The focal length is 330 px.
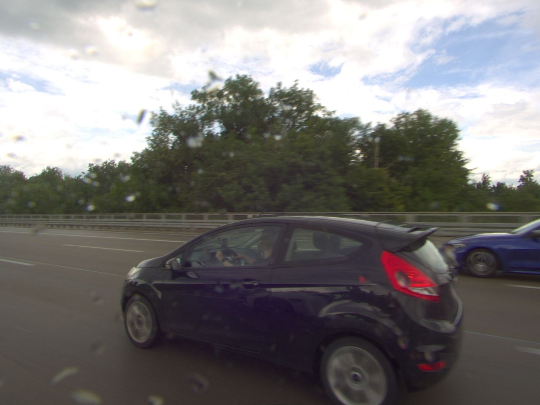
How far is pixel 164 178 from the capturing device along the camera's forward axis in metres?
44.6

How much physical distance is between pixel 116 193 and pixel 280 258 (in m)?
38.3

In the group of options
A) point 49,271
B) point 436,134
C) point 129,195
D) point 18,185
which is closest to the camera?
point 49,271

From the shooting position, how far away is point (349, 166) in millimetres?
28583

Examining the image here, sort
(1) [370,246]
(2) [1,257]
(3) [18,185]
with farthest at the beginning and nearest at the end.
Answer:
(3) [18,185] → (2) [1,257] → (1) [370,246]

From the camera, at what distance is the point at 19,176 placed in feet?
239

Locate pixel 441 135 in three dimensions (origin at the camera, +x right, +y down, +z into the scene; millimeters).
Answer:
(19336, -7219, 37101)

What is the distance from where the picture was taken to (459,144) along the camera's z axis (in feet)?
114

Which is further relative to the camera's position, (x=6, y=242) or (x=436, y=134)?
(x=436, y=134)

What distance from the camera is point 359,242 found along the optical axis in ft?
9.21

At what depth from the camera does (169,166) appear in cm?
3495

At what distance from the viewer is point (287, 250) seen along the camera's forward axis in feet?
9.32

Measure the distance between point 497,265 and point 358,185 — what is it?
19.2 metres

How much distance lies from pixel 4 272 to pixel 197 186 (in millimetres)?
22101

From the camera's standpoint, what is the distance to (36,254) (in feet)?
40.2

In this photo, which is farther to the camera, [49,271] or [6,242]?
[6,242]

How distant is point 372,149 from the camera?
34.8 meters

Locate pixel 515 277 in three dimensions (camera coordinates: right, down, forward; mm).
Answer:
(5261, 1542, 6976)

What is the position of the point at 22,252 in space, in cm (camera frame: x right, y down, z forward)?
(-939, 185, 1273)

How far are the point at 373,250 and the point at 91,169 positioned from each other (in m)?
80.5

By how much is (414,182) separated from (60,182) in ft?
235

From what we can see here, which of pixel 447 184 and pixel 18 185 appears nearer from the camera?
pixel 447 184

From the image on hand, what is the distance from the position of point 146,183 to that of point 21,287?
28.6m
